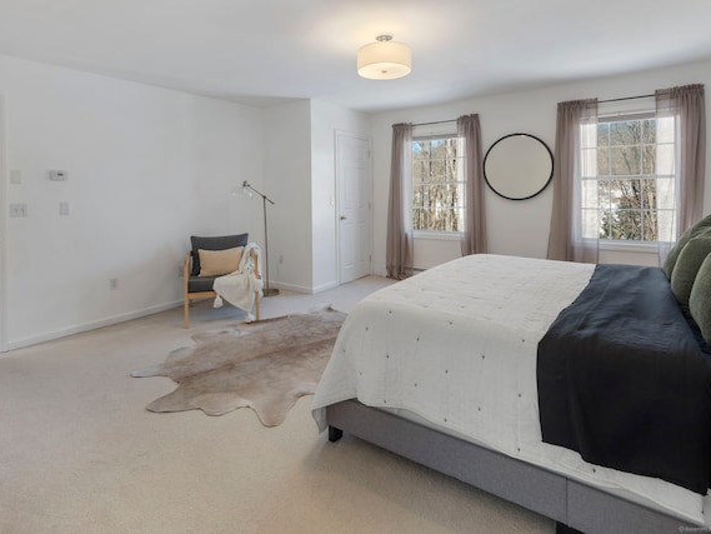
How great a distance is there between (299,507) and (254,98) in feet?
15.7

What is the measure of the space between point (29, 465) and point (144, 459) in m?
0.53

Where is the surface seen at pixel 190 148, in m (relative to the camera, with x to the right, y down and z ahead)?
(-1.95, -1.40, 5.06)

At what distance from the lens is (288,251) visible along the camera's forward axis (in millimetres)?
5931

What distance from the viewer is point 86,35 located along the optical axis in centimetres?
319

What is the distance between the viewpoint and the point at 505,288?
2403 millimetres

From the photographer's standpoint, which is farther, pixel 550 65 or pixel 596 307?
pixel 550 65

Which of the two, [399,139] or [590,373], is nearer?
[590,373]

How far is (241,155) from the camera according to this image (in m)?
5.69

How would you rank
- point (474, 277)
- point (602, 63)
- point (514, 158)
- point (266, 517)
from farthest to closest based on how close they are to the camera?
1. point (514, 158)
2. point (602, 63)
3. point (474, 277)
4. point (266, 517)

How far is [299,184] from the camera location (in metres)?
5.69

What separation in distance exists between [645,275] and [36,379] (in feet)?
13.6

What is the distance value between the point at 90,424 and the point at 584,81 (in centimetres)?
552

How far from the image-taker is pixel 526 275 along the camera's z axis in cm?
280

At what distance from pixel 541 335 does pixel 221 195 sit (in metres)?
4.68

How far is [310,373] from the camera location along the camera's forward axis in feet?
10.1

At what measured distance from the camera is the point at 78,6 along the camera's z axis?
108 inches

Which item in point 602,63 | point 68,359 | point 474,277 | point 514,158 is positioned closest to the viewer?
point 474,277

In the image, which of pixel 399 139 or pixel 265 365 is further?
pixel 399 139

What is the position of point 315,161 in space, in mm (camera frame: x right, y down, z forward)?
(-522, -1359, 5590)

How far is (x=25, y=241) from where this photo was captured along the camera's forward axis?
12.2 feet

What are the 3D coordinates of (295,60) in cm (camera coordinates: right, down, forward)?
(-55, -187, 391)

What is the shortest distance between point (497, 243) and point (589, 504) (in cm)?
443
